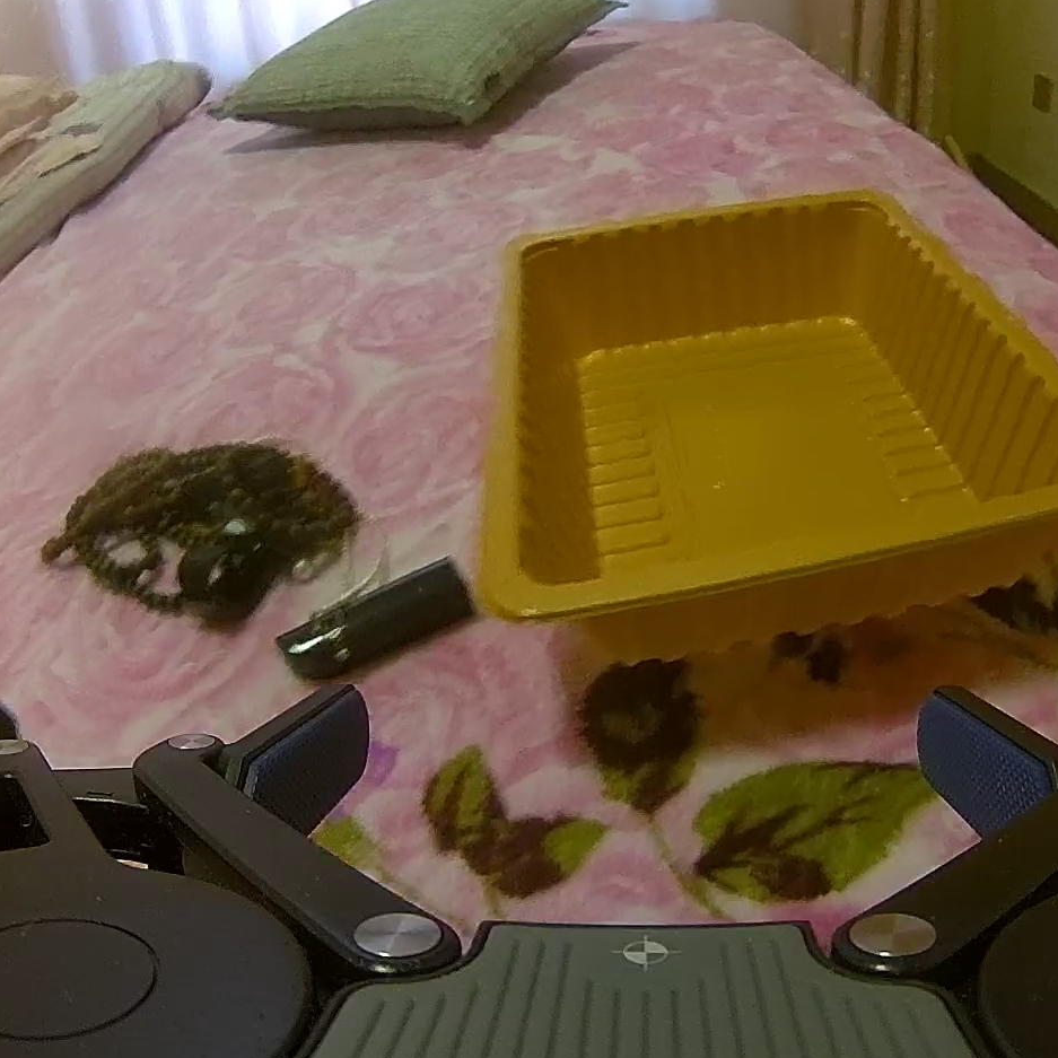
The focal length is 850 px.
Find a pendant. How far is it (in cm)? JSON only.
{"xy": [376, 619], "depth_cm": 28.7}
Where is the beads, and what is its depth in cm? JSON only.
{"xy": [195, 517], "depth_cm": 34.4}
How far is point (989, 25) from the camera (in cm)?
178.1
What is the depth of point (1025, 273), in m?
0.468
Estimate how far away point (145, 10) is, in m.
1.508
